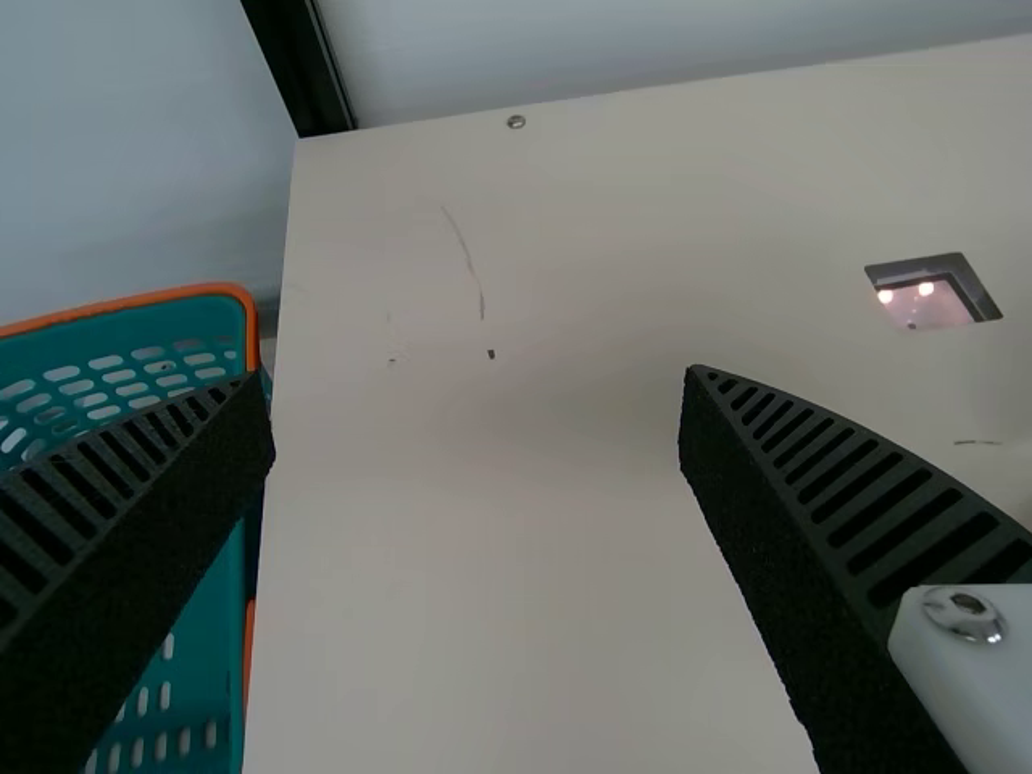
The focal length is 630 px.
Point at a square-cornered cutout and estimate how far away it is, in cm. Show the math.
Position in the image: (926, 294)
Endpoints: (879, 300), (983, 285)
Apparent span = √((983 − 879)² + (300 − 285)²) = 105 px
True span ≈ 6.3 cm
Depth = focal length × true span / apparent span = 630 × 6.3 / 105 = 37.8 cm
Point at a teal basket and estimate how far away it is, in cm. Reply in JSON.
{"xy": [76, 374], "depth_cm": 49.6}
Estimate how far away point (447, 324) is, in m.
0.38
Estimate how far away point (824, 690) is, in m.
0.07
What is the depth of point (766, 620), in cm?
8.7
